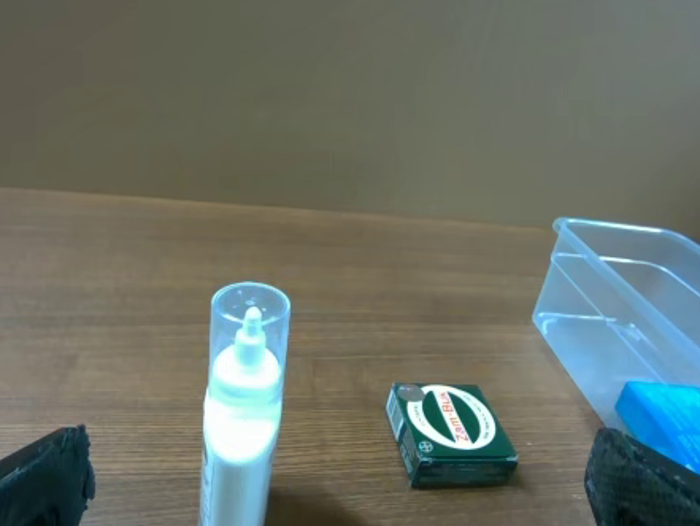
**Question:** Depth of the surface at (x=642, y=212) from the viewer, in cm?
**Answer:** Roughly 72.8cm

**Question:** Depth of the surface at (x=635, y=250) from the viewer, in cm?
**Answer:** Roughly 47.4cm

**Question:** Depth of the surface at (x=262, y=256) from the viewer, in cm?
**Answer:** Roughly 51.2cm

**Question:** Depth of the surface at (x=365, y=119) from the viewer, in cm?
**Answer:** Roughly 59.1cm

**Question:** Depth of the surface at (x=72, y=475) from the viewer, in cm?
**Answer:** Roughly 8.8cm

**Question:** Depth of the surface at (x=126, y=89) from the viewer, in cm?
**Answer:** Roughly 53.0cm

